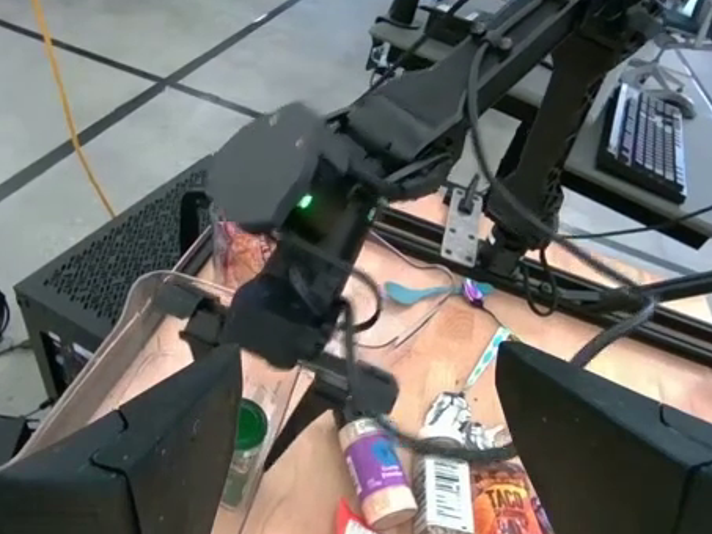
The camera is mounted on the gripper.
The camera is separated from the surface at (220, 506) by 16.9 inches.
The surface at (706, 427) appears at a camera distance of 2.8 inches.
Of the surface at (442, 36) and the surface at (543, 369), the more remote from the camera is the surface at (442, 36).
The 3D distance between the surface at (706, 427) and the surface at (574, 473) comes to 0.8 inches.
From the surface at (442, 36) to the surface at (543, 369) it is 41.1 inches.
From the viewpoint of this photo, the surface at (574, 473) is 3.2 inches away.
